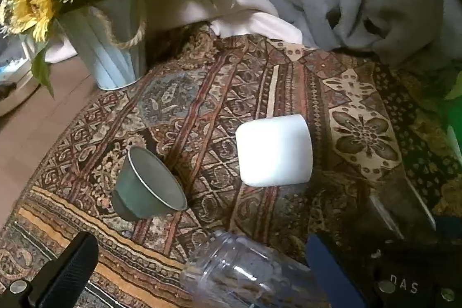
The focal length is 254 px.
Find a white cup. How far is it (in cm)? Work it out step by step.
Position in the image: (273, 151)
Opposite edges: (237, 157), (312, 147)
Span in the image = sqrt((312 - 237)**2 + (157 - 147)**2) = 76 px
Actual span ~ 6.6 cm
Depth = focal length * actual span / span in the image = 254 * 6.6 / 76 = 22.1 cm
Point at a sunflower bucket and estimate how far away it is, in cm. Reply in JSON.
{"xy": [114, 45], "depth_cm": 32.5}
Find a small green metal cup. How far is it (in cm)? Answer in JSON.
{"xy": [147, 184], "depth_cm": 19.9}
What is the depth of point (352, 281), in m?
0.07
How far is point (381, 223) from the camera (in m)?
0.20
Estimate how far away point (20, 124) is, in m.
0.39
